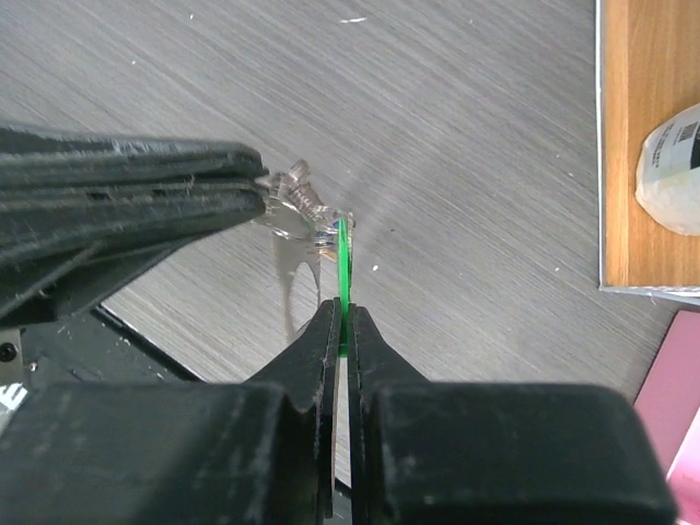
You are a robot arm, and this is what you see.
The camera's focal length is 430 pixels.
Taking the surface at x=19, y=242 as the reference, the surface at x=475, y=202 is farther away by 322 mm.
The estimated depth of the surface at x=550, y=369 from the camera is 407 mm.
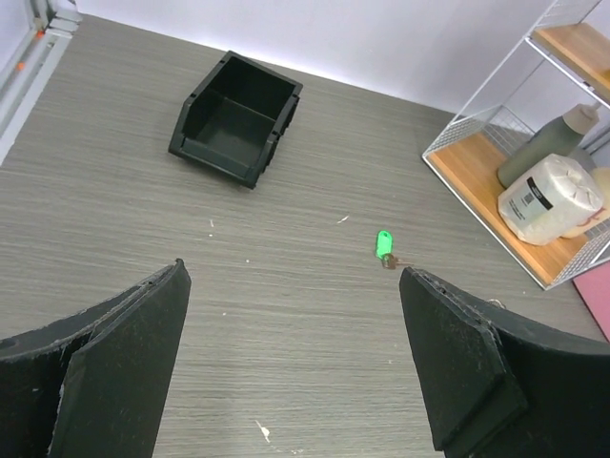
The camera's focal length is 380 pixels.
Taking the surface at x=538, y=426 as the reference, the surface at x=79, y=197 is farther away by 363 mm.
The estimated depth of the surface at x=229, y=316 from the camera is 414 mm.
